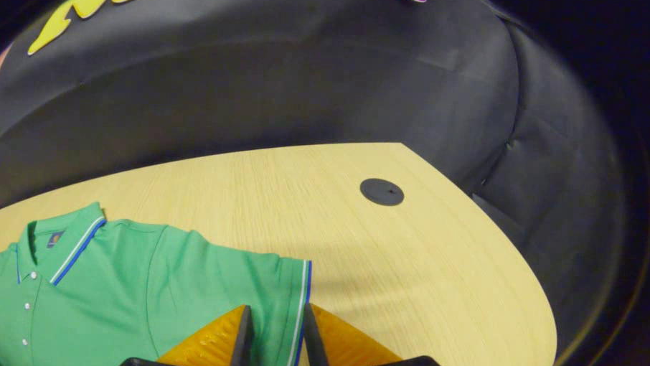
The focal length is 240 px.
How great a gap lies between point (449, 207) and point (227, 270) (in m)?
0.268

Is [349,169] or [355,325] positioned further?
[349,169]

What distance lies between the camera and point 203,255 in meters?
0.157

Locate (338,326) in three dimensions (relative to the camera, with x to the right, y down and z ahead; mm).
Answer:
(12, 86, 102)

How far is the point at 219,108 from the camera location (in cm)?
29.0

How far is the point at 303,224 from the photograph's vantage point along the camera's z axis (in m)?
0.206

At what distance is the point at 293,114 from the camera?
0.342 metres

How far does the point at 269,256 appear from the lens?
168 mm

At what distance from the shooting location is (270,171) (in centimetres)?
27.9

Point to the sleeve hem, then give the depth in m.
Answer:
(297,337), 0.113 m

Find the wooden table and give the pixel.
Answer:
(389, 256)

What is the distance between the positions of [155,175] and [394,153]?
0.371 m

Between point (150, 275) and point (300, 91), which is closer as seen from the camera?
point (150, 275)

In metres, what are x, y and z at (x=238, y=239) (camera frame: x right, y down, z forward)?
(-0.073, 0.053, 0.179)

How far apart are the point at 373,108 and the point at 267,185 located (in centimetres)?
25.3

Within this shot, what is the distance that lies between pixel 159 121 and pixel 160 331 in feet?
0.998

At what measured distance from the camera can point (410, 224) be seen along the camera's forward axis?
8.94 inches

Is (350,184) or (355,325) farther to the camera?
(350,184)

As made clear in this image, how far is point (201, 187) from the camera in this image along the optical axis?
23.7cm
